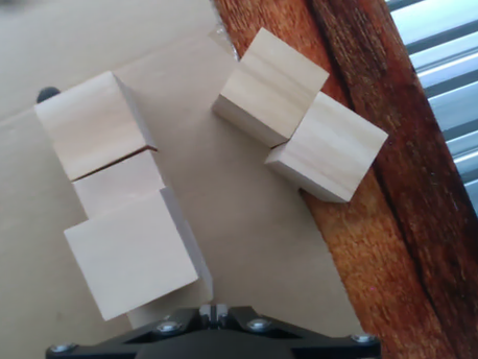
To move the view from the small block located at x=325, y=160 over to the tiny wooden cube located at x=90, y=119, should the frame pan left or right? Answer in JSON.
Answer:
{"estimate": "left"}
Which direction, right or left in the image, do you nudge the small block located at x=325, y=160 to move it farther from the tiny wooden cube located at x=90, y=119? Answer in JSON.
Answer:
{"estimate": "right"}
